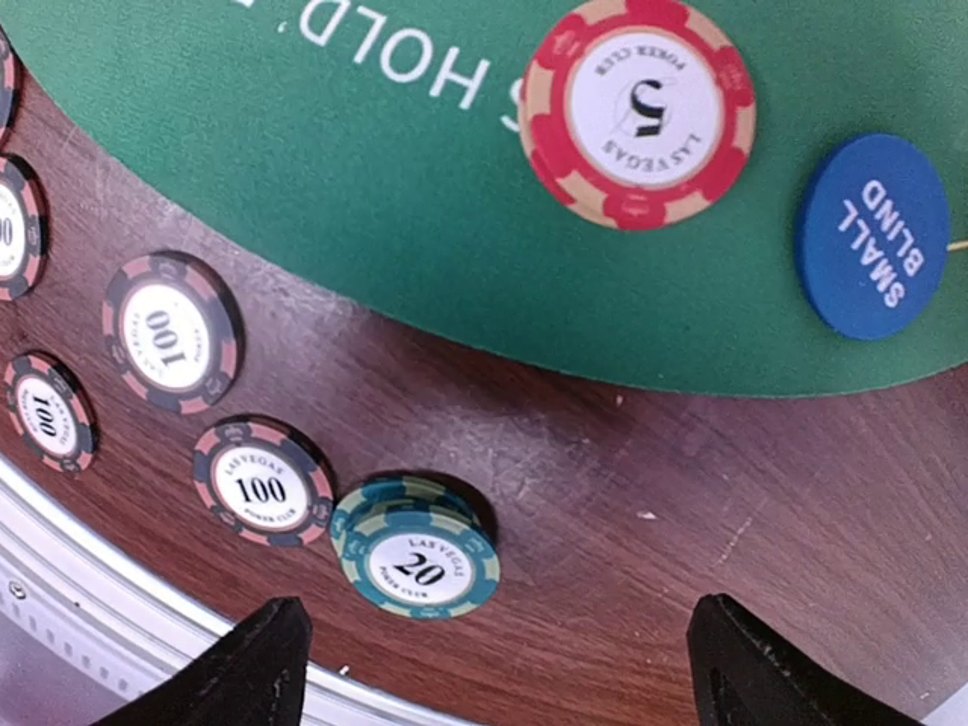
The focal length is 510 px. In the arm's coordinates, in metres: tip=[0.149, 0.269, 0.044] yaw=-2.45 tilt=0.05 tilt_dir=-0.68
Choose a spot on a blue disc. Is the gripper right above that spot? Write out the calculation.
Blue disc: at (874, 235)
Where the gripper would land: (500, 546)
Offset right in the image ≈ 0.085 m
Offset up in the image ≈ 0.075 m
Image right, in the arm's axes = (cos(yaw), sin(yaw)) = (cos(-2.45), sin(-2.45)) = (-0.770, -0.638)
Image up, in the arm's axes = (-sin(yaw), cos(yaw)) = (0.638, -0.770)
Move = offset right · image right + offset up · image up = 0.085 · (-0.770, -0.638) + 0.075 · (0.638, -0.770) = (-0.018, -0.112) m
New position = tip + move = (0.149, 0.269) + (-0.018, -0.112) = (0.131, 0.157) m
Length of the move = √((-0.018)² + (-0.112)²) = 0.113 m
Lined up (within 0.02 m)? 0.113 ≥ 0.02, so no
